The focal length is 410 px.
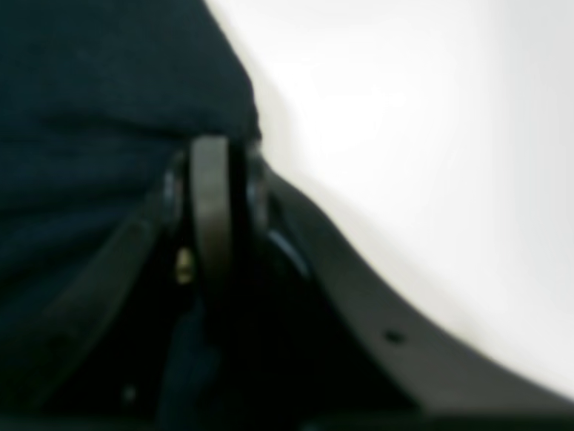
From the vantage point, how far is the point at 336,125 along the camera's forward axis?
119 mm

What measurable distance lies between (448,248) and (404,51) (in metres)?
0.06

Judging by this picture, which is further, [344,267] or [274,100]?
[274,100]

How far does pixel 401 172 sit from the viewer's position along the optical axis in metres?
0.12

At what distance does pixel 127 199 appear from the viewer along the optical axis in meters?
0.12

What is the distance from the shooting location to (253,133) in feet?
0.39

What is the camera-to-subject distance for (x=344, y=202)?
117mm

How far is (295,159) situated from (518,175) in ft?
0.20

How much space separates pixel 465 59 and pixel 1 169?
14.6 cm

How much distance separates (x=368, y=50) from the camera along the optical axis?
0.12m

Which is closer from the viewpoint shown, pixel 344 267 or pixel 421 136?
pixel 344 267

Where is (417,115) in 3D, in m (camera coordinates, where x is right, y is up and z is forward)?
(0.036, 0.028, 0.120)

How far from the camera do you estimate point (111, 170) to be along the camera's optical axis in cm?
11.9

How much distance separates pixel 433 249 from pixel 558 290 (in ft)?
0.10

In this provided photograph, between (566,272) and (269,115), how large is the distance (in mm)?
88

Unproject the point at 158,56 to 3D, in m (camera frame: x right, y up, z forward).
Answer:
(-0.040, 0.049, 0.119)

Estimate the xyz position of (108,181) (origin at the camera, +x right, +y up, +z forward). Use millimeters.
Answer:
(-55, 11, 119)

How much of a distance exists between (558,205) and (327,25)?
8.0cm

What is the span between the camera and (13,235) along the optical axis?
0.387 ft

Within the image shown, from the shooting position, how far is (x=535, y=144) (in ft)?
0.39
